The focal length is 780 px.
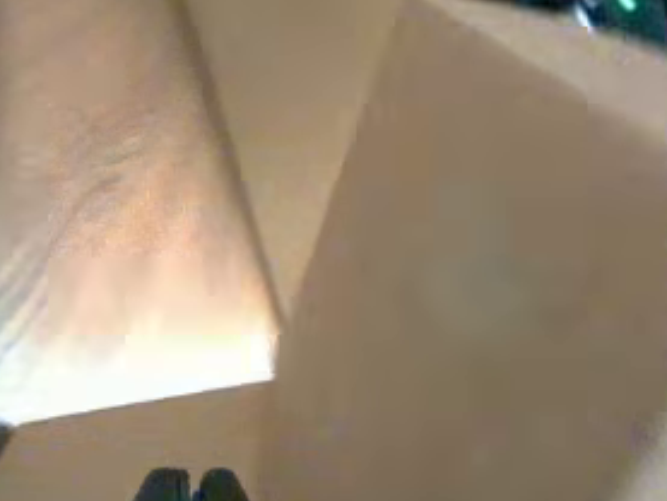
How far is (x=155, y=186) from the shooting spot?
510 mm

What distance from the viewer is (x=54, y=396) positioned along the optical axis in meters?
0.311

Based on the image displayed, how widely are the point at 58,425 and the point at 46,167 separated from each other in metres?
0.128

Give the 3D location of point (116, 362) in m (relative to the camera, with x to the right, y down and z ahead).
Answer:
(-0.109, 0.056, 0.382)

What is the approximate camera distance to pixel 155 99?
55.6 cm

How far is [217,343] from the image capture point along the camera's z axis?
0.582 m

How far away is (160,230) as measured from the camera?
503 mm

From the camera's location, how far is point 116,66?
0.481 meters

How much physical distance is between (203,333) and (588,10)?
314 mm

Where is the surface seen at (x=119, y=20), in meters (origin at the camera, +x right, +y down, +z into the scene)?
(-0.145, -0.156, 0.509)

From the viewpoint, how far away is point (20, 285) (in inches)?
11.85

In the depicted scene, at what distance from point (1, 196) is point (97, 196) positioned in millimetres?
103

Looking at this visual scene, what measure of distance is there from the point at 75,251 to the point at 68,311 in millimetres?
36

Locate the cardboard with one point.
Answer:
[518,326]

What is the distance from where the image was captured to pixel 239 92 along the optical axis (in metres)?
0.840
